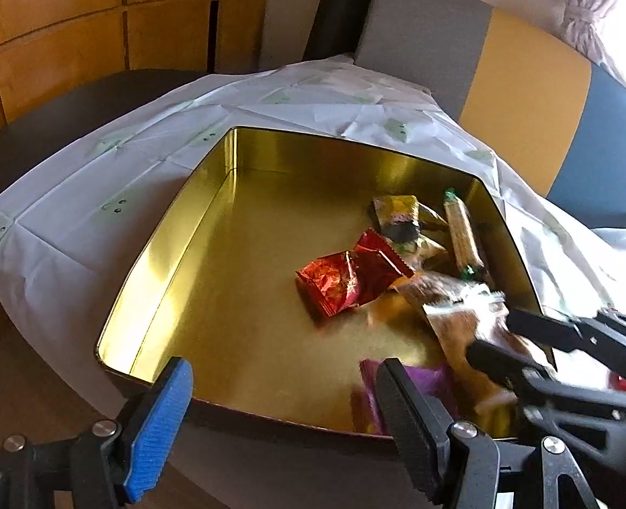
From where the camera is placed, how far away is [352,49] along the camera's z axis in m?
0.991

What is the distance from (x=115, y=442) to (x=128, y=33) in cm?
96.3

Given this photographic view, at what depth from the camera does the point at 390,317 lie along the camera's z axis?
242mm

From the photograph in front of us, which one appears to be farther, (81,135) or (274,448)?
(81,135)

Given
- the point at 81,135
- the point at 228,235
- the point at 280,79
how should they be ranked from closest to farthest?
the point at 228,235, the point at 81,135, the point at 280,79

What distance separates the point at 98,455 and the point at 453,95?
109.9cm

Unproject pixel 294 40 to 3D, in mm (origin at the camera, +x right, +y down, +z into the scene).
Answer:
(-58, -936, 1229)

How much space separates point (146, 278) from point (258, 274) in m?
0.088

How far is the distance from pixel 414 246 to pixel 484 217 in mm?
116

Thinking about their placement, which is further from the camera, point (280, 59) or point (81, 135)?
point (280, 59)

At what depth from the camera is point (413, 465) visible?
0.236 ft

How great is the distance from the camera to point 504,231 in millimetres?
270

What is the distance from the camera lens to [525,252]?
345 millimetres

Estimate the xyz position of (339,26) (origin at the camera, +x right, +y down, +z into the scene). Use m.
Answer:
(0.111, -0.788, 0.944)

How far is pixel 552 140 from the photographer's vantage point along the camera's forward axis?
801 millimetres

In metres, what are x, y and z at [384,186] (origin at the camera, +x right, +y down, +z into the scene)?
(0.079, -0.075, 0.356)

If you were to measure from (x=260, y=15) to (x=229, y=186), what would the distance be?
1273mm

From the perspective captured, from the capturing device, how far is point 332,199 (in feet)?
1.096

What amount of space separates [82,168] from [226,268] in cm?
24.6

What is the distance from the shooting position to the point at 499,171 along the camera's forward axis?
1.514 feet

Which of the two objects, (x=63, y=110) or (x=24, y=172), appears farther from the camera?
(x=63, y=110)

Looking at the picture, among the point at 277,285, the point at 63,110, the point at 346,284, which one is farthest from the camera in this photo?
the point at 63,110

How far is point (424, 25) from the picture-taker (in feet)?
2.661
